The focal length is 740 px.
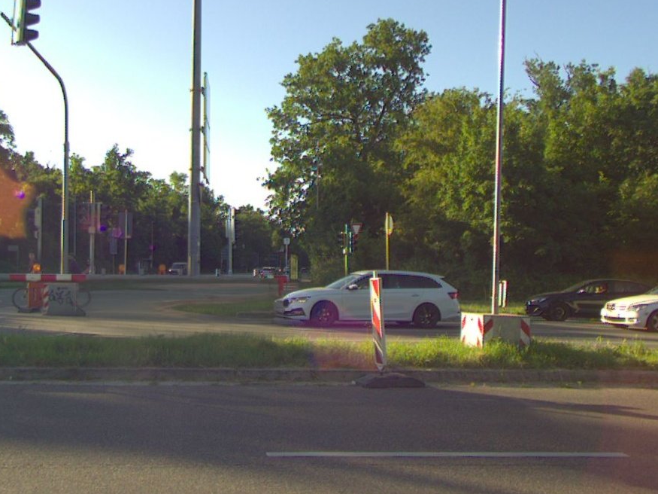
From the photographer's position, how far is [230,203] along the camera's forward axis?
27.5m

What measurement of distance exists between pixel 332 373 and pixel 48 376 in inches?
140

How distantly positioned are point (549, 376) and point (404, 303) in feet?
30.8

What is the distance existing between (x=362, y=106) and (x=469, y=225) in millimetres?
24462

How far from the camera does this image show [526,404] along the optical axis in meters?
8.16

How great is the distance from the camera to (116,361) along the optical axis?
9.32m

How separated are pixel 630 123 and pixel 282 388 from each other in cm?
4348

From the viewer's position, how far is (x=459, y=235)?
124 ft

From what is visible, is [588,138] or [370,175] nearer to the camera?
[588,138]

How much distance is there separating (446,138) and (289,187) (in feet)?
63.0

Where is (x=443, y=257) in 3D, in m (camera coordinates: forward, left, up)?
(41.64, -5.92, -0.57)

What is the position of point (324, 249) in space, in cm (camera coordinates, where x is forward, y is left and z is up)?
(4744, 41, -19)

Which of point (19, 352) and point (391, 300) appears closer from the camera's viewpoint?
point (19, 352)

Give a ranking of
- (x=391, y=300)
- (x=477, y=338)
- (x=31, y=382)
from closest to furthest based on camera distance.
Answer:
(x=31, y=382), (x=477, y=338), (x=391, y=300)

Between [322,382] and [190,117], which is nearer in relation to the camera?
[322,382]

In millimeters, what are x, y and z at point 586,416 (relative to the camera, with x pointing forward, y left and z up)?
(7823, -2454, -1592)

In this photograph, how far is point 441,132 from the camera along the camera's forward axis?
43663 mm

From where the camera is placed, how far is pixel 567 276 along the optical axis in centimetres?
3657

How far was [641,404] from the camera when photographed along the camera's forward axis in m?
8.52

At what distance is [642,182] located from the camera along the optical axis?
39233mm

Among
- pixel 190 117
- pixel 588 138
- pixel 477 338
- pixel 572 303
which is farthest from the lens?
pixel 588 138

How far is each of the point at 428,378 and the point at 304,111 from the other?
51.7m

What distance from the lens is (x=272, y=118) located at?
60.1m
